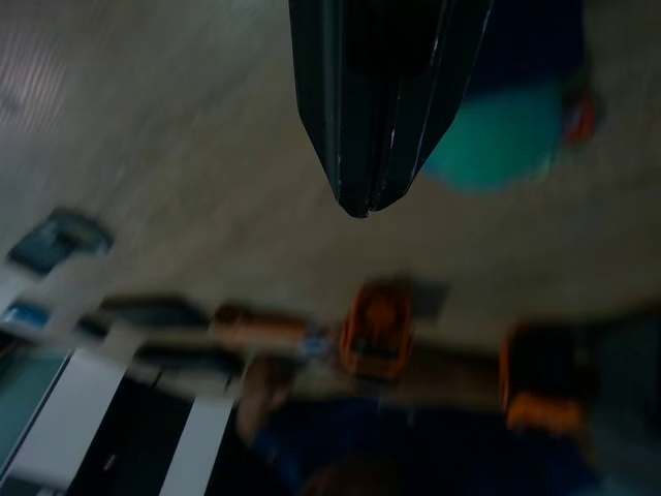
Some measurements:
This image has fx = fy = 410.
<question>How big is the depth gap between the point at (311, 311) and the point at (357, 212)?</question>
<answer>43.6 cm</answer>
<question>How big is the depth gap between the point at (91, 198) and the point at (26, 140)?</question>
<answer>5.7 cm</answer>
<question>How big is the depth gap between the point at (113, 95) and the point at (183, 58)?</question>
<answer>4.1 cm</answer>
